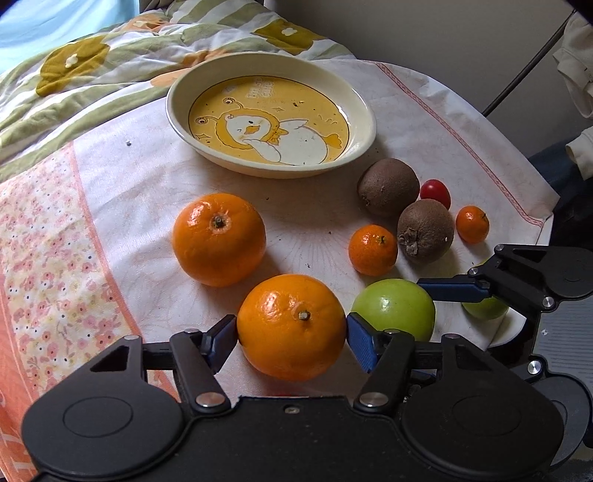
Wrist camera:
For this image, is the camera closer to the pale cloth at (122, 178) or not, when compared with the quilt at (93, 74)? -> Yes
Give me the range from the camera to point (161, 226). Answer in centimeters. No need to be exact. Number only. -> 19
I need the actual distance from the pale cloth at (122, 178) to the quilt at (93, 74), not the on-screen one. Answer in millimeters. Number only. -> 620
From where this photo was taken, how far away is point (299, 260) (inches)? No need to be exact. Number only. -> 8
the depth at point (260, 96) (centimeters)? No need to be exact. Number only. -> 26
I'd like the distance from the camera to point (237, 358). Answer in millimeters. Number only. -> 165
